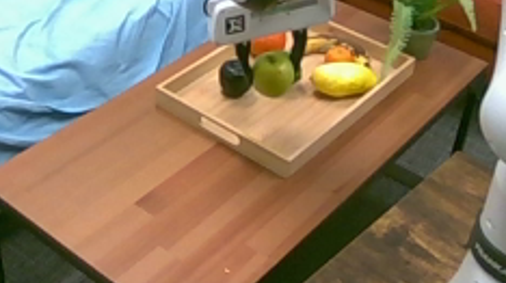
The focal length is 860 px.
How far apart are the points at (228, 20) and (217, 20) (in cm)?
1.7
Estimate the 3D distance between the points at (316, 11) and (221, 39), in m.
0.15
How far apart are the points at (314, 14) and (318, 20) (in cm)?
1.5
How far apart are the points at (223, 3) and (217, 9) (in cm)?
1.4
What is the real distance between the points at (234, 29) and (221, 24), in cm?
2.4
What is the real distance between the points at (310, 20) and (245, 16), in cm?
10.8
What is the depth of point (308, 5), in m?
1.33
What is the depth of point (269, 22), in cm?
132.5
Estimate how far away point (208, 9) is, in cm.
130.5
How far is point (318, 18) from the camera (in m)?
1.34
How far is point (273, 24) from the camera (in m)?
1.33
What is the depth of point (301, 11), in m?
1.33
